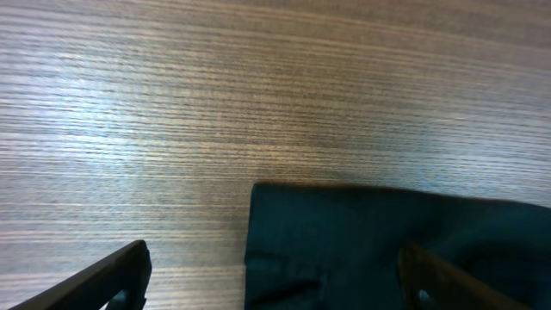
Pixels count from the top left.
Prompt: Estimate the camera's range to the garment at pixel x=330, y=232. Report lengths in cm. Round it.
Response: Looks like 16 cm.

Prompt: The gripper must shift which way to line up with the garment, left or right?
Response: Right!

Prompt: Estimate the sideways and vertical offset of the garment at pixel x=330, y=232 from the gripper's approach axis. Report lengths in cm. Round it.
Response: Shift 3 cm to the right and 4 cm down.

